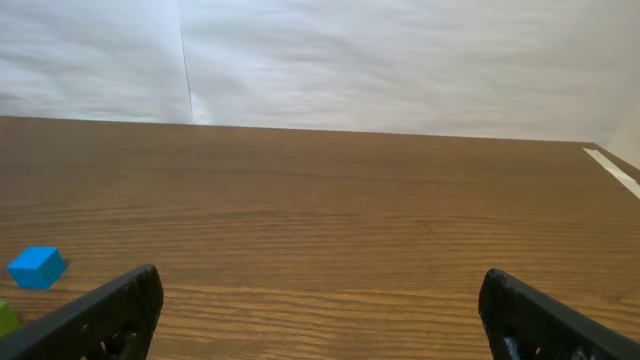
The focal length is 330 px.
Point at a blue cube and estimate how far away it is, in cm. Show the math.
Position in the image: (36, 268)
Endpoints: (23, 252), (52, 283)
Apparent size = sqrt((52 - 23)^2 + (283 - 252)^2) = 42 px
True size ≈ 3.9 cm
Depth = focal length * true size / apparent size = 330 * 3.9 / 42 = 30.6 cm
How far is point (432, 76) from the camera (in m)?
0.588
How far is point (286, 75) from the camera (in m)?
0.585
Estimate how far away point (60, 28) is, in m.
0.540
